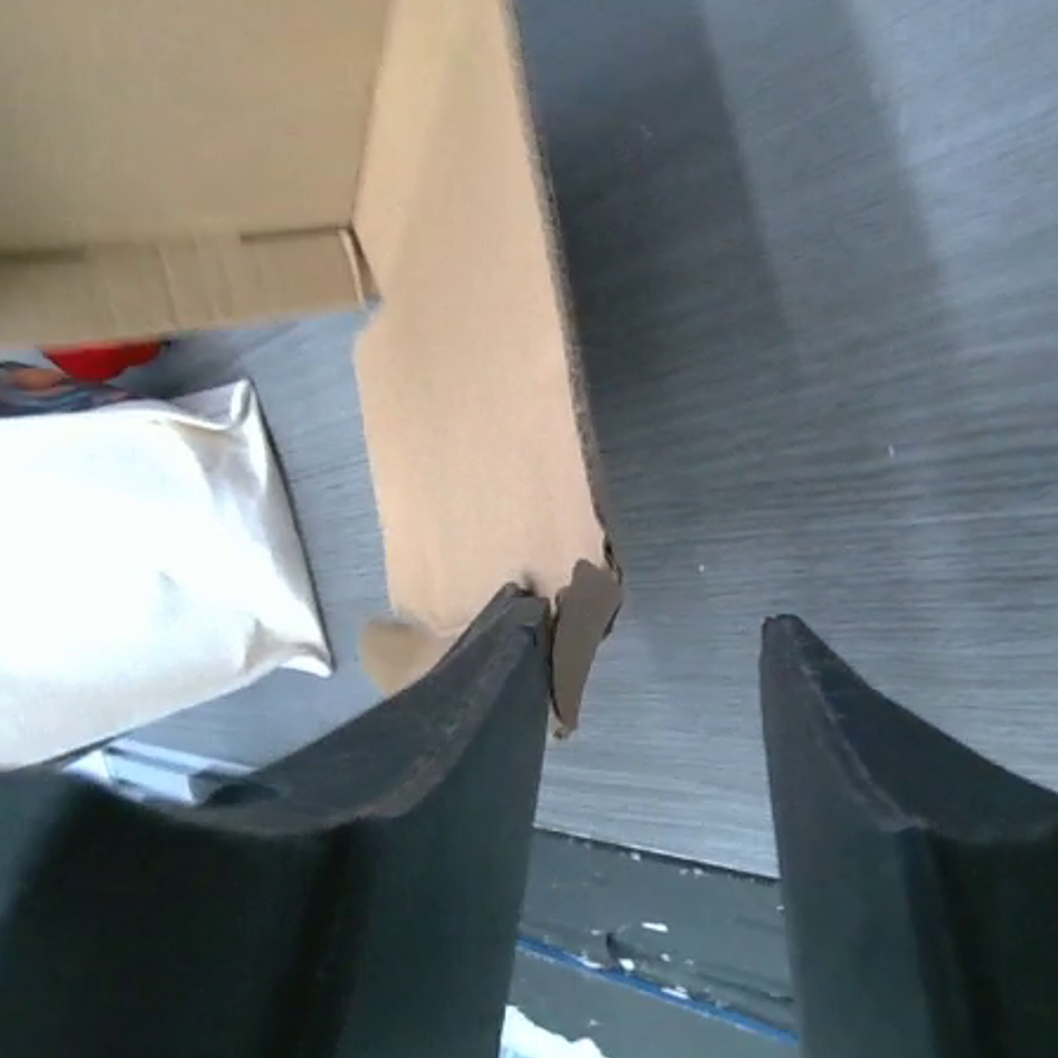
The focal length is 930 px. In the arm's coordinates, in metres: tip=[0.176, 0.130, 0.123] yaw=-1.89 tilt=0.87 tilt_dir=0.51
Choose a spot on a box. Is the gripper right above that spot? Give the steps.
Box: pixel (128, 218)
Where the gripper would land: (948, 486)
Error right in the image ≈ -0.214 m
Error up in the image ≈ 0.060 m
Image right, in the arm's axes = (cos(yaw), sin(yaw)) = (cos(-1.89), sin(-1.89)) = (-0.314, -0.949)
Image up, in the arm's axes = (-sin(yaw), cos(yaw)) = (0.949, -0.314)
Move = error right × image right + error up × image up = -0.214 × (-0.314, -0.949) + 0.060 × (0.949, -0.314) = (0.124, 0.184) m
New position = tip + move = (0.176, 0.130) + (0.124, 0.184) = (0.300, 0.314) m
Length of the move = √(0.124² + 0.184²) = 0.222 m
Lined up (within 0.02 m)? 0.222 ≥ 0.02, so no
